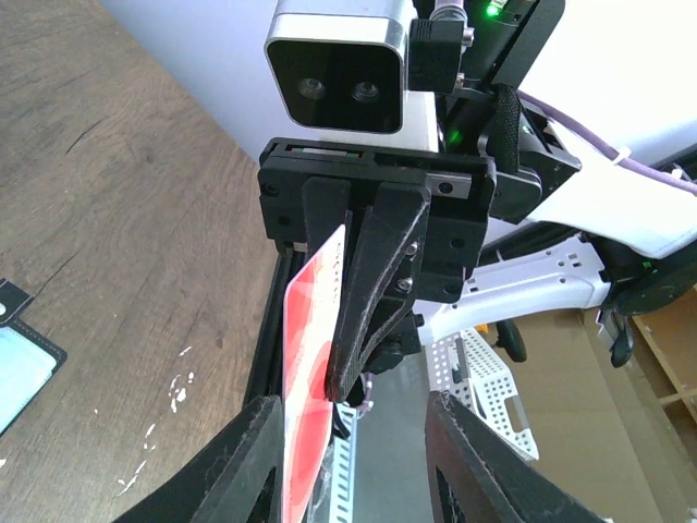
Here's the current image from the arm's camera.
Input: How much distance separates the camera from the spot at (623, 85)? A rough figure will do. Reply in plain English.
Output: 517 mm from the camera.
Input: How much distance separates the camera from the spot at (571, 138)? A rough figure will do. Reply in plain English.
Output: 291 mm from the camera.
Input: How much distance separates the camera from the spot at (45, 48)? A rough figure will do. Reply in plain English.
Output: 406 mm from the camera.
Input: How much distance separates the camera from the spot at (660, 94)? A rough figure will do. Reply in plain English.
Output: 521 mm from the camera.
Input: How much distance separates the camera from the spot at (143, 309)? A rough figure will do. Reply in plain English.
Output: 367 mm from the camera.
